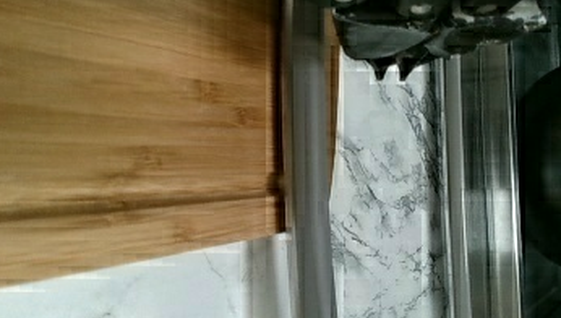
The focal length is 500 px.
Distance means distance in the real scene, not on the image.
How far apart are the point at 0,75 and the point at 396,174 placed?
9.10 inches

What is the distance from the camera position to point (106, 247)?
0.139m

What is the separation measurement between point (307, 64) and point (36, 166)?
0.099 m

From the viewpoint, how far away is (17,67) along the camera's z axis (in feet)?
0.410

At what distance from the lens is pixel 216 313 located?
0.628 feet

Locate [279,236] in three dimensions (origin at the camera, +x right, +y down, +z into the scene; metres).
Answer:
(0.000, 0.034, 0.221)

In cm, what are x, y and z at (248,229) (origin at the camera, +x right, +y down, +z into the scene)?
(-1.1, 2.5, 17.9)

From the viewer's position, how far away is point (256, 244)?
0.209m

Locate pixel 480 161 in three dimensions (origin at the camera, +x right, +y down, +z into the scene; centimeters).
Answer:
(13.3, 0.2, 32.6)

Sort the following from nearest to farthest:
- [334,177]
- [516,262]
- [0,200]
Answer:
[0,200]
[334,177]
[516,262]

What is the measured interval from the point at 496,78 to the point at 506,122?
0.097 feet

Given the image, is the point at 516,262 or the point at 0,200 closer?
the point at 0,200

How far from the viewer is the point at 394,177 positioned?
0.304 m

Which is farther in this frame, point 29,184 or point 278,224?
point 278,224

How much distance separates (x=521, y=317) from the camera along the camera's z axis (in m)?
0.314

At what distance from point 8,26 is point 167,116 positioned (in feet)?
0.158

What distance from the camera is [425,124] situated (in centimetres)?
34.0

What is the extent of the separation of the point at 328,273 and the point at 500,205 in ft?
0.616

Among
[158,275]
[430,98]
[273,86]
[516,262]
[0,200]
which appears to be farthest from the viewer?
[430,98]

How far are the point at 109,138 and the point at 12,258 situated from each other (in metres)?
0.039

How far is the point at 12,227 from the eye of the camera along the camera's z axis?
12.2cm

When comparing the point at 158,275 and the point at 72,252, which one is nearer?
the point at 72,252

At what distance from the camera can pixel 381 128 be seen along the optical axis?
294 millimetres
